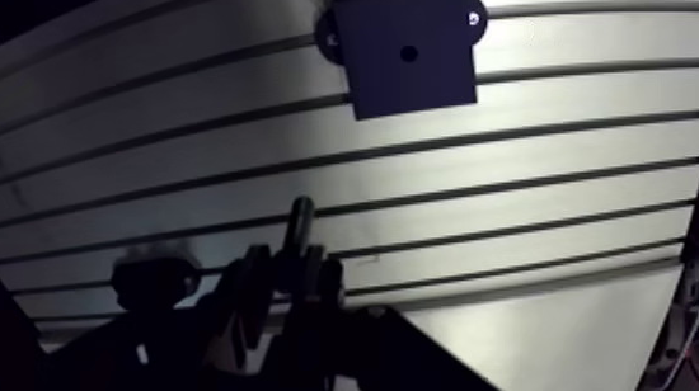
Query: What margin of depth does point (670, 347) have over point (12, 121)?
Result: From the camera, point (670, 347) is more distant than point (12, 121) by 12.4 cm.
Query: Calculate the distance from point (266, 144) to point (298, 173).
Result: As the crow flies, point (266, 144) to point (298, 173) is 3.6 cm.
Query: How far apart, point to point, are point (325, 189) and point (516, 126)?
Result: Point (325, 189) and point (516, 126) are 16.4 cm apart.
Query: Find the distance between point (516, 126) and the camera.
Result: The range from the camera to point (516, 126) is 36.5 cm.
Query: How far would I have to move to get from point (670, 347) to point (12, 121) in a straight line?
Result: The real-world distance between point (670, 347) and point (12, 121) is approximately 77.8 cm.
